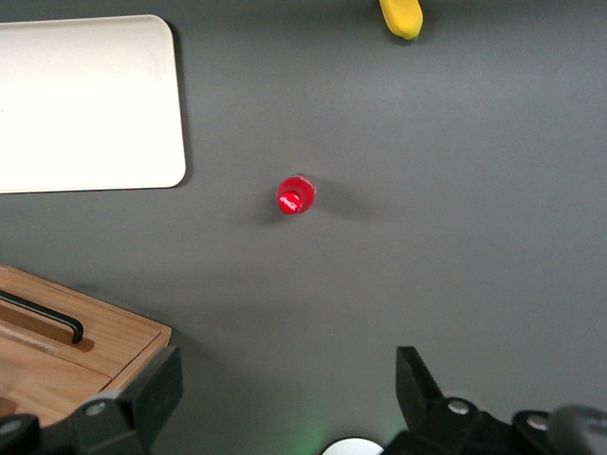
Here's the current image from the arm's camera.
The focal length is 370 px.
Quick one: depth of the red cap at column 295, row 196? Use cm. 45.3 cm
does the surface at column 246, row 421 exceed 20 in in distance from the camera yes
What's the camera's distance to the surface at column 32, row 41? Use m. 0.575 m
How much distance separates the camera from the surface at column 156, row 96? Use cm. 58.6 cm
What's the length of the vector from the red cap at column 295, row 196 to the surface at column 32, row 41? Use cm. 50.8 cm
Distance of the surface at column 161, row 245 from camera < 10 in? no
